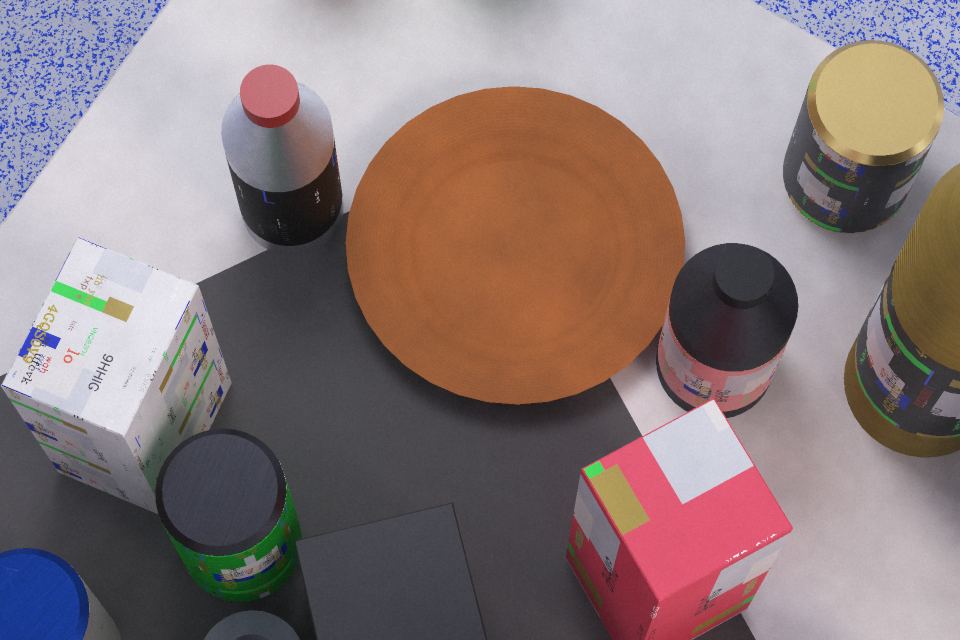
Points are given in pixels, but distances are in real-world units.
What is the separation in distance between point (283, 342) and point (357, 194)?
0.312 ft

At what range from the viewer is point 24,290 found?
1306 mm

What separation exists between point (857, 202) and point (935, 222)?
20.9 cm

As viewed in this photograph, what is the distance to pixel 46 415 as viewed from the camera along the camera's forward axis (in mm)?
1135

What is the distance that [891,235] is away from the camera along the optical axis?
51.91 inches

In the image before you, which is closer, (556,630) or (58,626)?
(58,626)

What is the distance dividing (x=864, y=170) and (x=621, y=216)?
0.15 m

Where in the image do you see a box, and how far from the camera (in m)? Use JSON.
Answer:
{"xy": [674, 530], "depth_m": 1.065}

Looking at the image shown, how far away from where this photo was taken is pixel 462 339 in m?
1.29

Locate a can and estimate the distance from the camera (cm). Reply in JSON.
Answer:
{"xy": [862, 135], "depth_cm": 121.9}

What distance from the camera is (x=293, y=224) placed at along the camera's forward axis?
1268 millimetres

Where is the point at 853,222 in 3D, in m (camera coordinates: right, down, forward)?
(0.213, -0.056, 1.298)

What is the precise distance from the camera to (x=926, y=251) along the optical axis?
106.5 cm

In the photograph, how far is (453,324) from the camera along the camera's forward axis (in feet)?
4.25

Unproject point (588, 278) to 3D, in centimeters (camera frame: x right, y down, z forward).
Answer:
(6.2, -2.4, 130.5)

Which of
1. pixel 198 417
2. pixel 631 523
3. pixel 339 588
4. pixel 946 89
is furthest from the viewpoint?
pixel 946 89

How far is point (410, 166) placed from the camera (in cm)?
131.8

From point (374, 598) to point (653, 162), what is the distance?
1.054ft

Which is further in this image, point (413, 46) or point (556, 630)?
point (413, 46)
